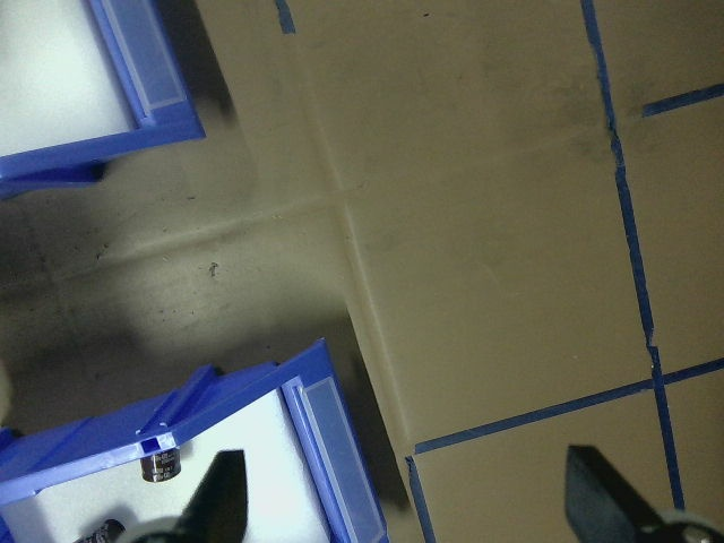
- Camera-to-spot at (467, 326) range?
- 17.9in
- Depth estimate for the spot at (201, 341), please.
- 17.8in
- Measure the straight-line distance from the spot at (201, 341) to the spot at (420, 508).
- 10.0in
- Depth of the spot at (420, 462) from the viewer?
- 19.0in
